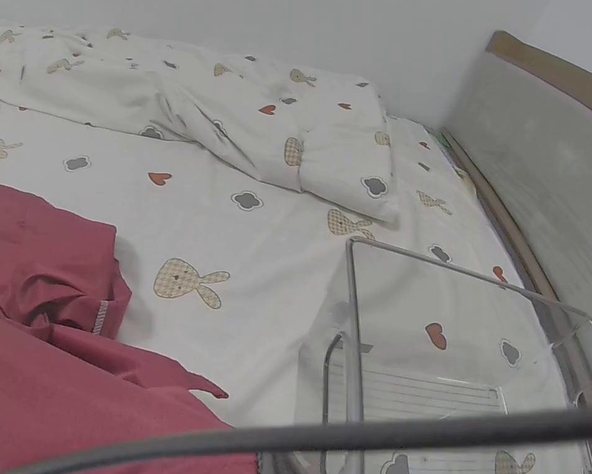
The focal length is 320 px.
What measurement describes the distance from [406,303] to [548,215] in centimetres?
54.7

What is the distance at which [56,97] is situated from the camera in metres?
0.55

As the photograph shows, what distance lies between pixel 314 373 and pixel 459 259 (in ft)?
1.34

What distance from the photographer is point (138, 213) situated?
0.40 m

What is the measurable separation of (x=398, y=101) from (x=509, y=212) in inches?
22.33

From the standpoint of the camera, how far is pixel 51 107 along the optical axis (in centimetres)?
54.7

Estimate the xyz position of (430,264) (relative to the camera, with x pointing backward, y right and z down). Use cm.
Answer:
(-24.6, 10.6, 2.0)

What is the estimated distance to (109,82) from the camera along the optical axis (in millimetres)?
549

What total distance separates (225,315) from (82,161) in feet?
1.19

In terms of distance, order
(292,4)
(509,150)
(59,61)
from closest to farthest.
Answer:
1. (59,61)
2. (509,150)
3. (292,4)

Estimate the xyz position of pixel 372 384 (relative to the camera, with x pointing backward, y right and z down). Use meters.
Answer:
(-0.314, 0.083, 0.153)

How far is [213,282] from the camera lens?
351 millimetres

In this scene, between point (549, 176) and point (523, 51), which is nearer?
point (549, 176)

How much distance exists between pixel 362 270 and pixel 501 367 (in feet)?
0.88

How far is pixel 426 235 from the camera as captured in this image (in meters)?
0.57

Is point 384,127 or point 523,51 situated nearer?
point 384,127

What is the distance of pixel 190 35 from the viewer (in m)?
0.92

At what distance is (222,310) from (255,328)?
0.132ft

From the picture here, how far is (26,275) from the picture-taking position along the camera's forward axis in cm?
21.6

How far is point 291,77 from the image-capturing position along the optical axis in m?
0.90

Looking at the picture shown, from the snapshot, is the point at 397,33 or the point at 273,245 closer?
the point at 273,245

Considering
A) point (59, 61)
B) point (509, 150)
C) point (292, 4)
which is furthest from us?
point (292, 4)

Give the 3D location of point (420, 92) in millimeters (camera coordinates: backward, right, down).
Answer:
(-1061, 434, -503)
